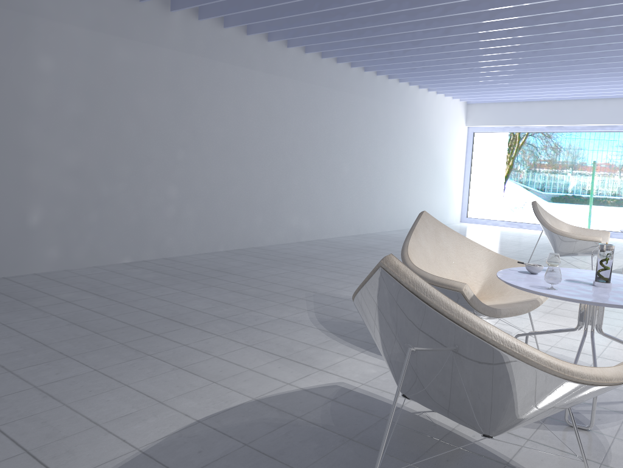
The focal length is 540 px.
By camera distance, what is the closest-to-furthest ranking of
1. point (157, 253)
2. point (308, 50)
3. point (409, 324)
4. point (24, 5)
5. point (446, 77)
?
point (409, 324) < point (24, 5) < point (157, 253) < point (308, 50) < point (446, 77)

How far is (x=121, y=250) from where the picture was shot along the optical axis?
5.18 meters

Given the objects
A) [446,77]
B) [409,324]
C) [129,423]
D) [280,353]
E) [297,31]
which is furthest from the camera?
[446,77]

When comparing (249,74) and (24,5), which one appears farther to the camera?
(249,74)

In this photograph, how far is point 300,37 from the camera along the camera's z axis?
6126 millimetres

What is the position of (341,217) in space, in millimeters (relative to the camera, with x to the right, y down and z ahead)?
(437, -248, 7992)

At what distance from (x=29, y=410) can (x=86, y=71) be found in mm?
3460

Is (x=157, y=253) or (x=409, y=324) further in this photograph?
(x=157, y=253)

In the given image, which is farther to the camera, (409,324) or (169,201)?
(169,201)

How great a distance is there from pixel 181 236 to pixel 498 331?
470 centimetres

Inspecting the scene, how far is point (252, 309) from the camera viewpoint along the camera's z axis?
3.73 m

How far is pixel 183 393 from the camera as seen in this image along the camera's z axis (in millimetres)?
2329

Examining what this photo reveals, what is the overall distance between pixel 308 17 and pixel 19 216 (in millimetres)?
3354

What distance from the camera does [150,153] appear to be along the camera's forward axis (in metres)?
5.32

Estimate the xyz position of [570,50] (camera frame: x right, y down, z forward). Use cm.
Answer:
(302, -213, 629)

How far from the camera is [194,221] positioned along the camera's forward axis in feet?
19.2

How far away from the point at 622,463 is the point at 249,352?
5.71ft

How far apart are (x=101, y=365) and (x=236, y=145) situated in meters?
3.97

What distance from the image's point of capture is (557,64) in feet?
23.1

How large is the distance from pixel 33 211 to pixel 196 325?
213cm

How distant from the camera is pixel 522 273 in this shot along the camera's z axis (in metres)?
2.59

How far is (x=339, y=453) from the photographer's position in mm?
1899

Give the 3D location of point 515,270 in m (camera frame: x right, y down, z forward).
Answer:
(1.01, 0.18, 2.68)
